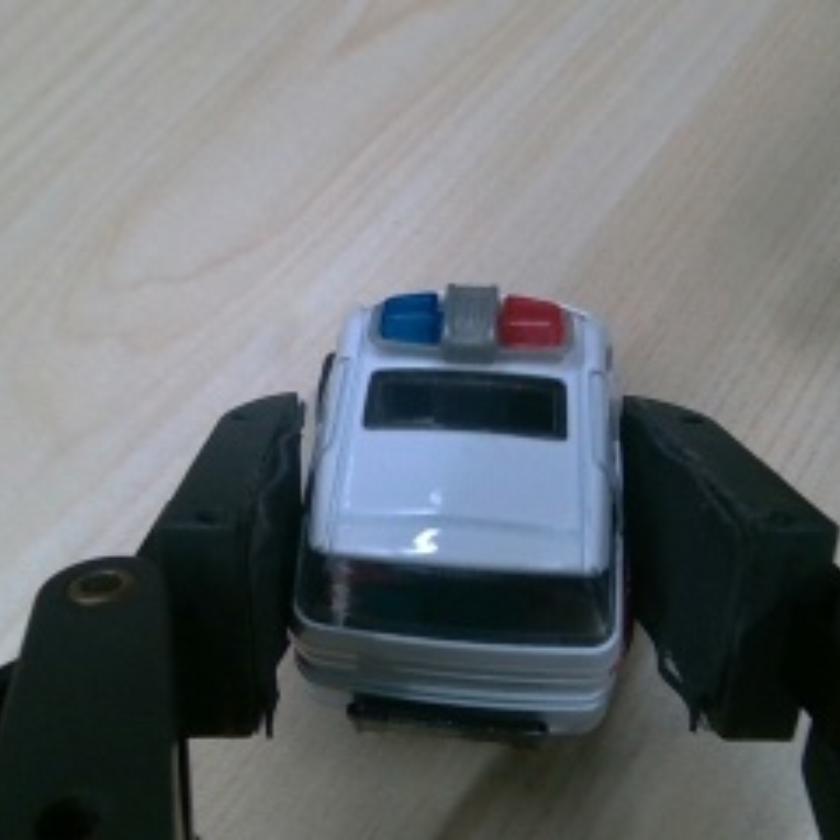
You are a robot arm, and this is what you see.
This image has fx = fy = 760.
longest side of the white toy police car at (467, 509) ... 0.048m.
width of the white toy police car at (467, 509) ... 0.031m.
